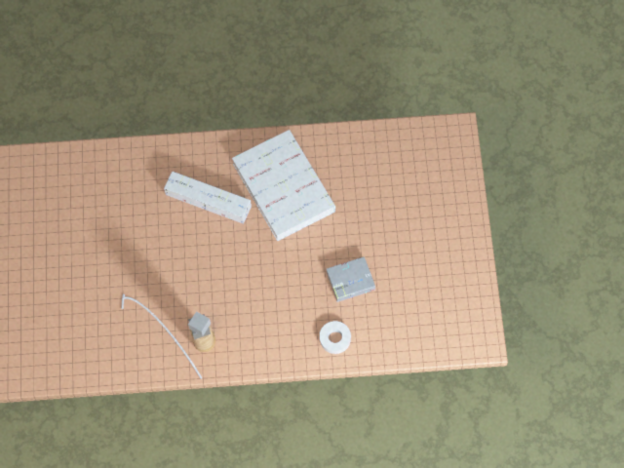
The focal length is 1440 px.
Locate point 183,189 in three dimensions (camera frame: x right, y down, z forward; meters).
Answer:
(-0.289, -0.100, 3.240)

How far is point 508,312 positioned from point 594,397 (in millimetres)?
335

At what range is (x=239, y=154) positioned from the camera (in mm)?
3277

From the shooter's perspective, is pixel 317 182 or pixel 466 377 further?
pixel 466 377

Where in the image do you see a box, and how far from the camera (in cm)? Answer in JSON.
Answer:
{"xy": [350, 279], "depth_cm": 317.0}

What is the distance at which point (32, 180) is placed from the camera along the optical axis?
10.807 ft

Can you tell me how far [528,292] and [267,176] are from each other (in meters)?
1.149

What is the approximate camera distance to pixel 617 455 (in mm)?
3925

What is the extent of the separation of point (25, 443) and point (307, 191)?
1.247 metres

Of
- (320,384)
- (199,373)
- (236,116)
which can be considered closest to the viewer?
(199,373)

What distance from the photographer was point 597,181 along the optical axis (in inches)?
166.47

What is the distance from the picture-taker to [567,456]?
12.877 feet

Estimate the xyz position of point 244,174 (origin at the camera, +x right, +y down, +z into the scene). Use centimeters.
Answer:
(-15.3, -13.6, 325.9)

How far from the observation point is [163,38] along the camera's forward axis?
4.419 m

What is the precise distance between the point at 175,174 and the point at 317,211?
33.4 cm

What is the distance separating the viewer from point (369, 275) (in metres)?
3.173

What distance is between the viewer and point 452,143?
3320mm

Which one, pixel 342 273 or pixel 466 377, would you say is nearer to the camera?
pixel 342 273
